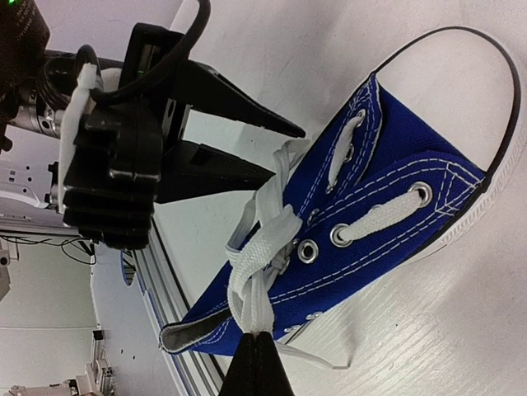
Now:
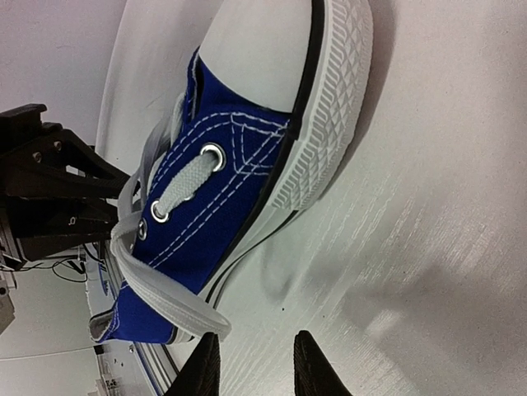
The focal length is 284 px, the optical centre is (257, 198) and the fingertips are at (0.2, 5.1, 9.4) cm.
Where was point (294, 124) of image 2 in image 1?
[486, 180]
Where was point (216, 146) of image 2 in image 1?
[426, 186]
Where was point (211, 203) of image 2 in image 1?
[402, 234]
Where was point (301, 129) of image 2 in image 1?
[489, 186]
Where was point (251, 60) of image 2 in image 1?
[469, 122]
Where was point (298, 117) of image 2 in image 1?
[490, 176]
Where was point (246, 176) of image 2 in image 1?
[441, 215]
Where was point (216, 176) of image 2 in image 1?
[418, 211]
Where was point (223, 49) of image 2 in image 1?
[433, 98]
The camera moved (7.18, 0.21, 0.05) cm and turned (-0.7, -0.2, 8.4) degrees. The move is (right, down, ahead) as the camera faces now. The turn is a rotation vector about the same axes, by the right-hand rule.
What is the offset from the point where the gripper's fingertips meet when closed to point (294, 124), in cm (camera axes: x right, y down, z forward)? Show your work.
Match in image 1: (486, 180)
Lens distortion: too large to triangulate
Depth by eye ≈ 8.0 cm
Right of the camera = (x − centre x) × depth / focal length = (294 − 257) × 8.0 / 284 = 1.0 cm
Down from the camera = (y − centre y) × depth / focal length = (124 − 198) × 8.0 / 284 = -2.1 cm
Offset = (right, down, depth) − fingertips = (1.0, -2.1, 8.0) − (0.2, 5.1, 9.4) = (0.8, -7.2, -1.4) cm
Between the fingers? no
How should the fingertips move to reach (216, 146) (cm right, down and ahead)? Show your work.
Match in image 1: (426, 186)
Lens distortion: too large to triangulate
Depth by eye ≈ 8.7 cm
Right of the camera = (x − centre x) × depth / focal length = (216 − 257) × 8.7 / 284 = -1.3 cm
Down from the camera = (y − centre y) × depth / focal length = (146 − 198) × 8.7 / 284 = -1.6 cm
Offset = (right, down, depth) − fingertips = (-1.3, -1.6, 8.7) − (0.2, 5.1, 9.4) = (-1.5, -6.7, -0.7) cm
Between the fingers? no
